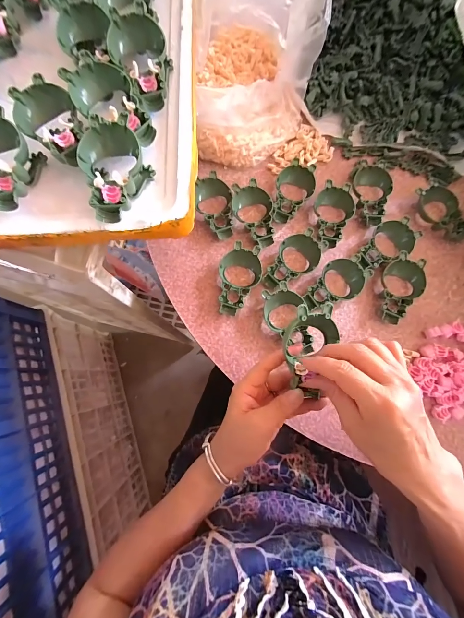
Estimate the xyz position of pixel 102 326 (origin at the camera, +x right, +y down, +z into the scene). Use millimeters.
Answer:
(-562, 78, 1174)

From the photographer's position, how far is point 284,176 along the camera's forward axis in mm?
425

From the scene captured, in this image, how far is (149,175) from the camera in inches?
11.21

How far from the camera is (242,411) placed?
0.28 m

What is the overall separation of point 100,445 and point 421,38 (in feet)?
3.79

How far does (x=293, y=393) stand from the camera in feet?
0.90

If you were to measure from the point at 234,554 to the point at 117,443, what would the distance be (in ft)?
2.70

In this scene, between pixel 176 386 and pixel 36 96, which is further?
pixel 176 386

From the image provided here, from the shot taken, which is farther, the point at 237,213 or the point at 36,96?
the point at 237,213

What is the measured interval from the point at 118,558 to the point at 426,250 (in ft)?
1.93

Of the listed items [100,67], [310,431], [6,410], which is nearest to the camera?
[100,67]

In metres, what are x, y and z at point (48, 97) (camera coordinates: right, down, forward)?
(-0.195, -0.226, 0.288)

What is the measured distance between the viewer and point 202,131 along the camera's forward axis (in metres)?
0.41

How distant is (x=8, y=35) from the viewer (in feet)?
1.09

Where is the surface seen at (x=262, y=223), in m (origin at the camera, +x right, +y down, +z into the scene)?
(0.047, -0.129, 0.409)

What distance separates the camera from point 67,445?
637mm

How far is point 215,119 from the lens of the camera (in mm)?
396

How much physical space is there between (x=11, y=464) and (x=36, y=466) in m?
0.06

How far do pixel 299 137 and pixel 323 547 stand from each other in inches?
21.39

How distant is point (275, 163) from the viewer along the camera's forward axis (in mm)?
447

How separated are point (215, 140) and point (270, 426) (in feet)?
1.34

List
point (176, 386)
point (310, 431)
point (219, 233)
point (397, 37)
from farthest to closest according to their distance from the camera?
point (176, 386)
point (397, 37)
point (219, 233)
point (310, 431)

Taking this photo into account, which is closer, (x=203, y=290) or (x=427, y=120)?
(x=203, y=290)
